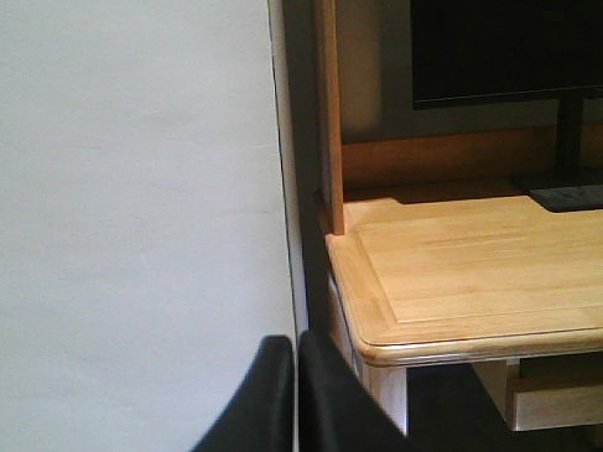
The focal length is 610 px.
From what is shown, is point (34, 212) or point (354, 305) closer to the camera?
point (354, 305)

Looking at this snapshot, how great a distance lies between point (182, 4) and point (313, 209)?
38.7 cm

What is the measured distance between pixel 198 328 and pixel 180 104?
0.322 m

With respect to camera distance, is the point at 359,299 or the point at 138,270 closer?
the point at 359,299

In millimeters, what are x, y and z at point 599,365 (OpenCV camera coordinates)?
(285, 134, 597)

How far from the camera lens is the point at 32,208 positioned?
0.814 meters

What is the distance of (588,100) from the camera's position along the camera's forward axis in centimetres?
105.8

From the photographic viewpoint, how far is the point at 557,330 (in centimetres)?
57.3

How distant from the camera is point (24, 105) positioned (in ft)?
2.521

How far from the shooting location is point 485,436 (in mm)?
1506

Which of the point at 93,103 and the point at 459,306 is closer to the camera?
the point at 459,306

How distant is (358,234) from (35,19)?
1.602ft

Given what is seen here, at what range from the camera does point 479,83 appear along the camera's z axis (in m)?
0.865

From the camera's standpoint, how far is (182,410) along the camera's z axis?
0.932 meters

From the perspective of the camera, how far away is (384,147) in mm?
1040

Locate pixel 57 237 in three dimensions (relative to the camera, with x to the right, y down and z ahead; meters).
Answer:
(-0.329, 0.015, 0.829)

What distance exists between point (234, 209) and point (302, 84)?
0.269 m

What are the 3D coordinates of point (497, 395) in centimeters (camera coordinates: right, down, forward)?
(19.3, 16.7, 61.2)

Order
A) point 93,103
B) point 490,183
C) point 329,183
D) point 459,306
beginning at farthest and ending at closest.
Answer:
point 490,183, point 329,183, point 93,103, point 459,306

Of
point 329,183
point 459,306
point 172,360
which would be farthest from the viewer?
point 172,360

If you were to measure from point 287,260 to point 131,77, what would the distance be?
317 mm

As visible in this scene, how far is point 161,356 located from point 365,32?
611mm

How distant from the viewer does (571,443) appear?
1476mm
